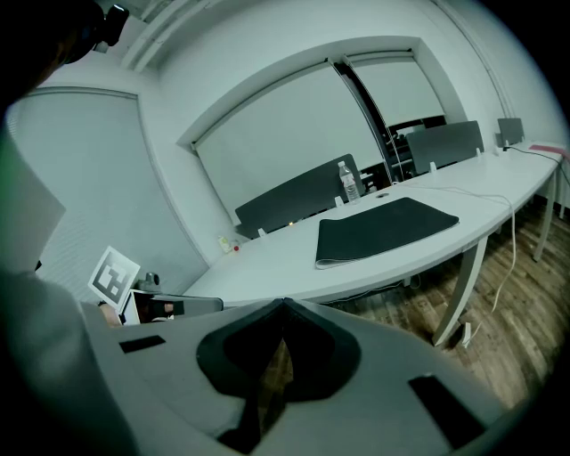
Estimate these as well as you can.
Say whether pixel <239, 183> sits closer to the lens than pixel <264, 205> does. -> No.
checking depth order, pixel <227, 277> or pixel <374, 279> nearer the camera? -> Pixel <374, 279>.
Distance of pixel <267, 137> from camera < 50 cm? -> No.
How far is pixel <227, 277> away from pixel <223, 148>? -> 95.5 cm.
